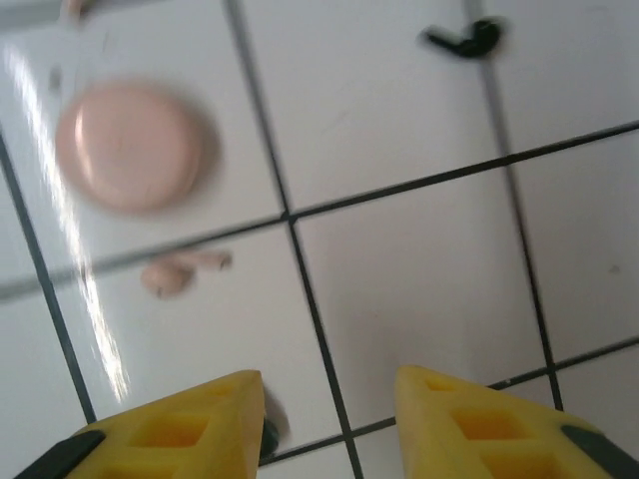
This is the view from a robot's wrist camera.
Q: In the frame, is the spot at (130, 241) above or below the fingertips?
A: Above
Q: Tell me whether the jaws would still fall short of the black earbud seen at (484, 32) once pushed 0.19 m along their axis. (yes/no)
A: No
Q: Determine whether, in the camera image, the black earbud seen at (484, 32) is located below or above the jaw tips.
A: Above
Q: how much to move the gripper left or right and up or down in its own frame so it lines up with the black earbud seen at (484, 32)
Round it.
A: Right: 7 cm; up: 8 cm
